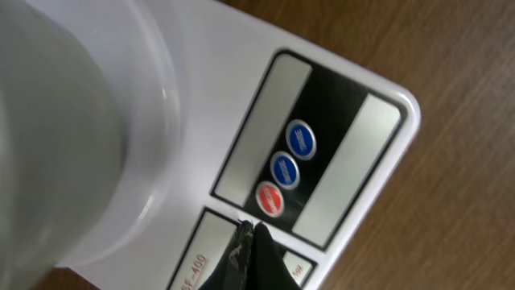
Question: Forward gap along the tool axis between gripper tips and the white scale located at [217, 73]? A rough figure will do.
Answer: 37 millimetres

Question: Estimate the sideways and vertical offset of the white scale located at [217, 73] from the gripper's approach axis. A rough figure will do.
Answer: left by 16 millimetres, up by 52 millimetres

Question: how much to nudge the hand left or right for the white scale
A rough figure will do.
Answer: left by 16 millimetres

